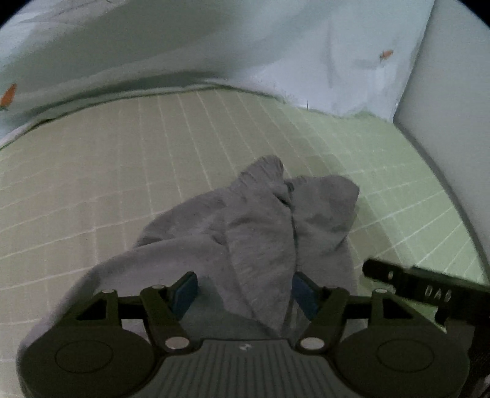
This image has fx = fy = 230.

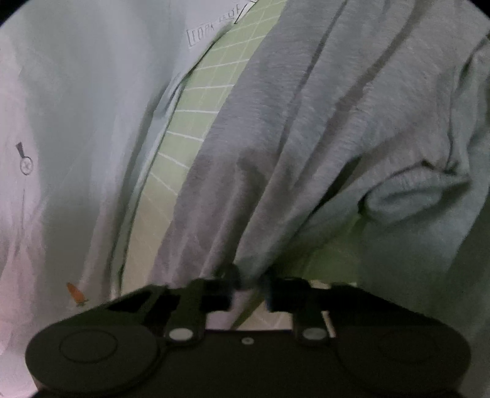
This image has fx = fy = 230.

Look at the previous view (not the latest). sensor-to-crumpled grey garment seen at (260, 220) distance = 239 mm.
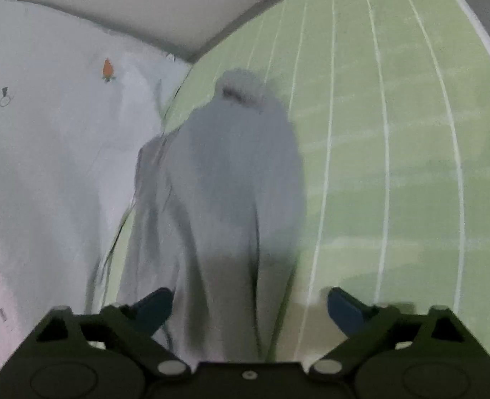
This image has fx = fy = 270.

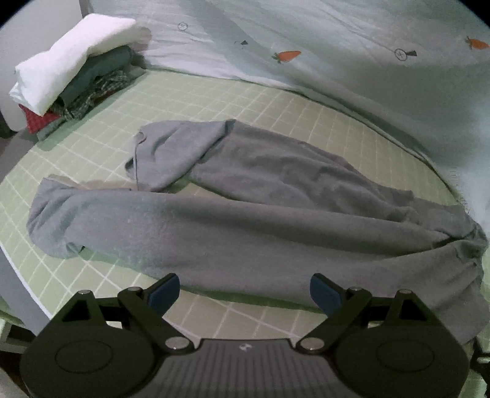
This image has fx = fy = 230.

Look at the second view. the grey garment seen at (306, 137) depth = 122 mm.
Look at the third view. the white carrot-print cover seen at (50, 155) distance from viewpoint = 476 mm.
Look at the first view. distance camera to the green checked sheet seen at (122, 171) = 285 mm.
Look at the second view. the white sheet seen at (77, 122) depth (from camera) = 276 mm.
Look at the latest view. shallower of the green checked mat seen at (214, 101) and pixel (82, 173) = Pixel (82, 173).
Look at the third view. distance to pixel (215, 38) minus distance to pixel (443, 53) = 383 mm.
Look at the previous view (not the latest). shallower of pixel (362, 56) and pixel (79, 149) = Pixel (362, 56).
